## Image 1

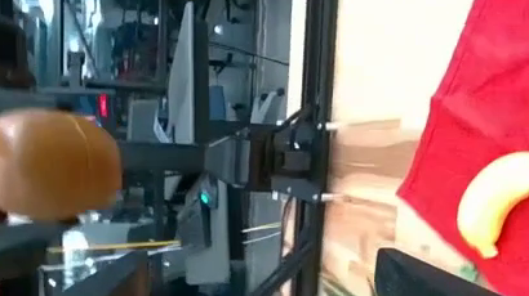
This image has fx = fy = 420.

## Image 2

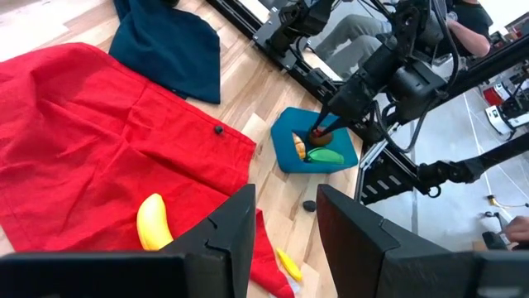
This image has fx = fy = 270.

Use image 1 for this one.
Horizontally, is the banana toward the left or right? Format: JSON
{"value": "right"}
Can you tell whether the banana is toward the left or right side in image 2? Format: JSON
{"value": "left"}
